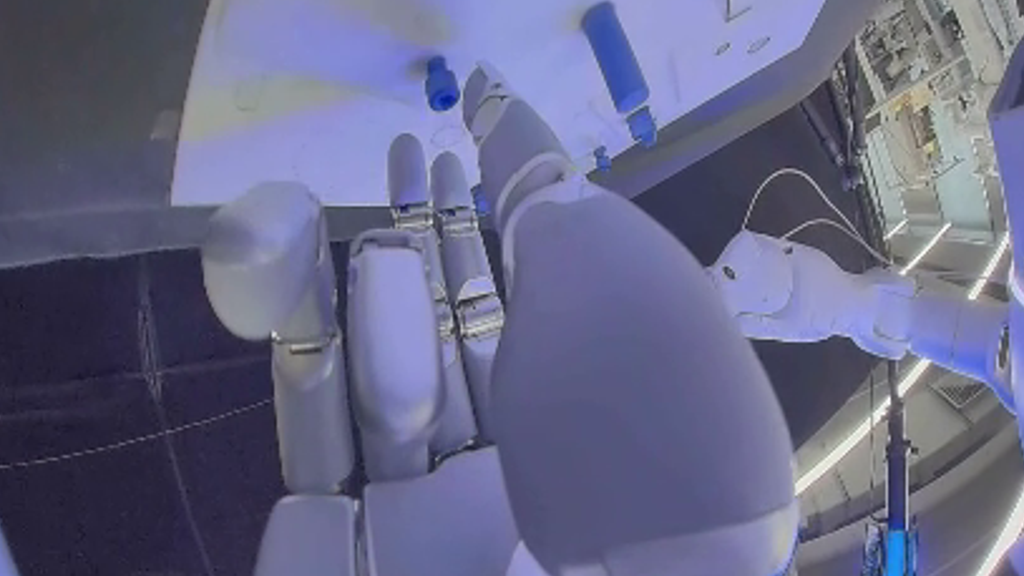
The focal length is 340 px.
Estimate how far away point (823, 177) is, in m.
0.643
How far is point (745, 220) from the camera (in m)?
0.711
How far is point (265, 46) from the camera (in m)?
0.092
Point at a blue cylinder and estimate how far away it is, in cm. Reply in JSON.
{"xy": [620, 66], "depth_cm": 13.0}
